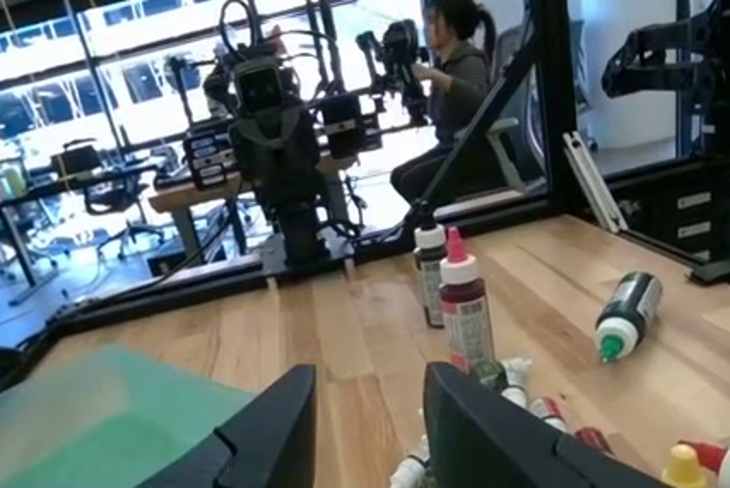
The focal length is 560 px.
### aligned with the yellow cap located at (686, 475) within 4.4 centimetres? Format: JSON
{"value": false}

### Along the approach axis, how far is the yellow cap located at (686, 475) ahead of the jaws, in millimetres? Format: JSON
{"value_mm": 36}

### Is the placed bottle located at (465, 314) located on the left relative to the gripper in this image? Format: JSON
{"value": false}

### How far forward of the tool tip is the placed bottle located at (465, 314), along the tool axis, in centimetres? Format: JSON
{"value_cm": 28.9}

